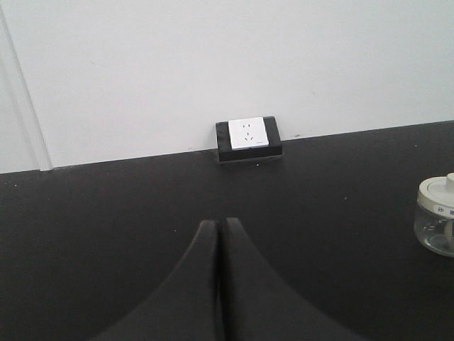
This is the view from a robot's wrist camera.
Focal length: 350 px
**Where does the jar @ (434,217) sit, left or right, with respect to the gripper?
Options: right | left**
right

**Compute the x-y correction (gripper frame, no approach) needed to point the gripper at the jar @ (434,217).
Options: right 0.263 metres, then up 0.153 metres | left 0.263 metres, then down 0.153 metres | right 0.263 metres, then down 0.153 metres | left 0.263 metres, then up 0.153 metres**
right 0.263 metres, then down 0.153 metres

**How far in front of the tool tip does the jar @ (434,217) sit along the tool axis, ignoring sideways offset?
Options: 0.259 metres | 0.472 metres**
0.259 metres

